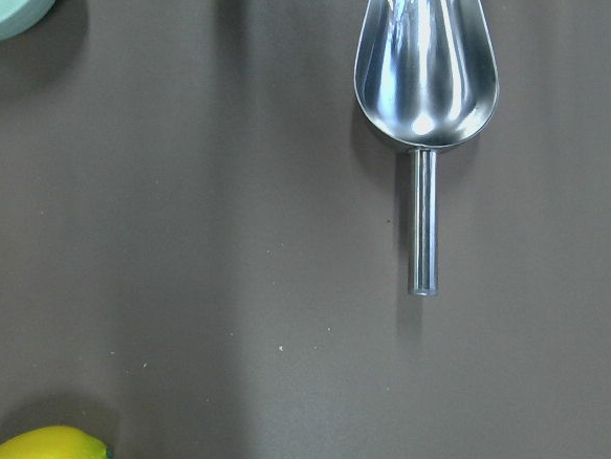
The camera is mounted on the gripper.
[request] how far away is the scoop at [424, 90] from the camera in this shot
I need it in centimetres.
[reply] 33.1
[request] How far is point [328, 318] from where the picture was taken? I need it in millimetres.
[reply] 353
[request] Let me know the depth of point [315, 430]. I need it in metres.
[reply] 0.352
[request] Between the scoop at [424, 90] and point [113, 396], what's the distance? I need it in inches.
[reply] 12.1
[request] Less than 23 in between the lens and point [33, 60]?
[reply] yes
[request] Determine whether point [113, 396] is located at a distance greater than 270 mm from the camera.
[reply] yes
